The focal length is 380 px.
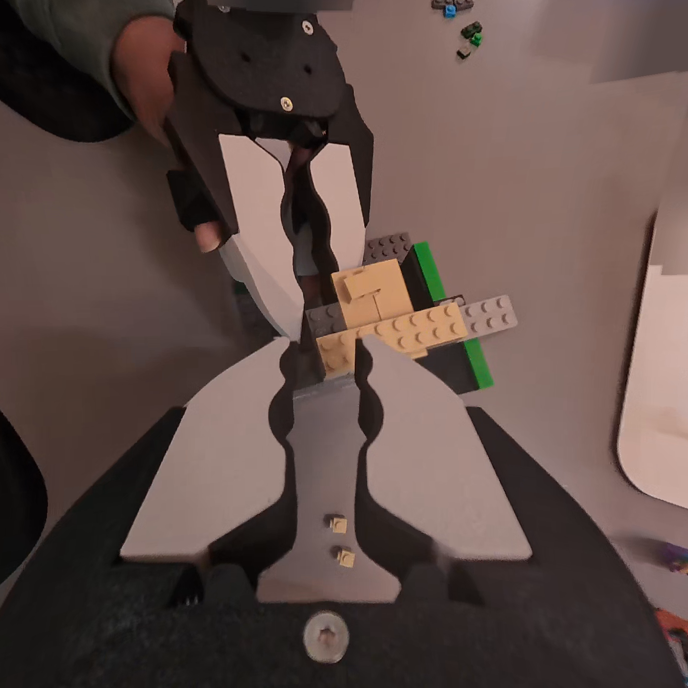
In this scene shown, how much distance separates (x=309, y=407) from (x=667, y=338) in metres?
0.258

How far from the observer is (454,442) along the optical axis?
0.084 meters

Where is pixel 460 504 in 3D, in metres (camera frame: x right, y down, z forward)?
(0.021, 0.030, 0.070)

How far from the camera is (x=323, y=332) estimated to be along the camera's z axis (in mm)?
170

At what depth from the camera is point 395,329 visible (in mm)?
166

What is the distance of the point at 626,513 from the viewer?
0.839ft

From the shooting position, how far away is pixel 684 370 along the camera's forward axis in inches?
11.07

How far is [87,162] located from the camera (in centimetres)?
27.4

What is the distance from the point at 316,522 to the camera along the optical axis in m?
0.232

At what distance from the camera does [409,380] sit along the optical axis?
0.343ft

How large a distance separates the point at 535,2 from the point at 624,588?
0.456 metres

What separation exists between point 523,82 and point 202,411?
0.376m

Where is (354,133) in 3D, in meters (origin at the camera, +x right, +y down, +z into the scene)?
(0.004, -0.104, 0.201)

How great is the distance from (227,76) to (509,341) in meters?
0.226

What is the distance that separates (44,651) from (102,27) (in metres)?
0.268

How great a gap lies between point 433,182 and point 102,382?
27.3cm

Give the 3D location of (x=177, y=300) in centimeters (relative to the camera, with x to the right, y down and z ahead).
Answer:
(-11.4, -2.8, 25.7)

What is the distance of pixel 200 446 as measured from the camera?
8.1cm
